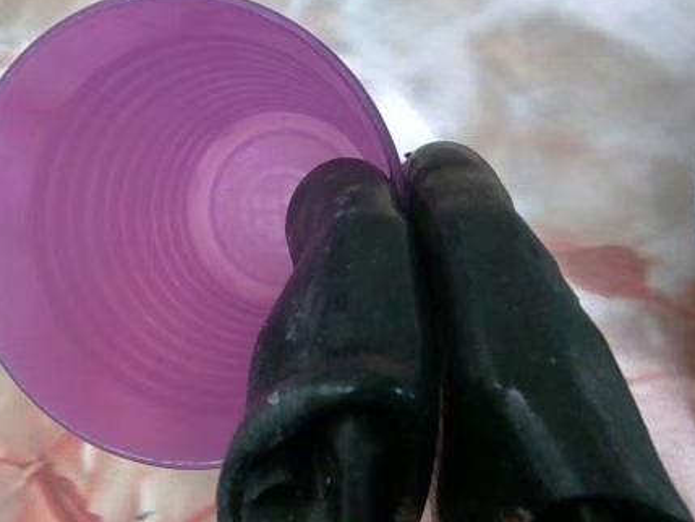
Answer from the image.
The purple cup at x=151, y=219 — depth?
1) 0.089 m
2) 0.140 m
2

Give me the range from the camera to the spot at x=360, y=192.
1) 0.085 m
2) 0.310 m
3) 0.201 m
4) 0.130 m
1

how far away is the spot at x=590, y=362 from the camera in this shot
1) 0.224 m
2) 0.121 m
3) 0.413 m
4) 0.066 m
4

distance from camera to the spot at x=213, y=318?
1) 0.142 m
2) 0.083 m
1

How far away from the viewer does the spot at x=132, y=269 sit?
1) 0.136 m
2) 0.062 m
1

What's the distance from my viewpoint to the spot at x=465, y=226?
1) 0.105 m
2) 0.074 m
2

